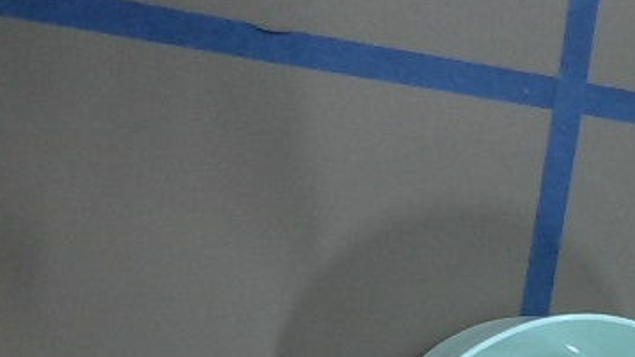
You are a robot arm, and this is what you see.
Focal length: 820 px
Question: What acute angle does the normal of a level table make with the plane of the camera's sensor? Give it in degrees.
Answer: 81°

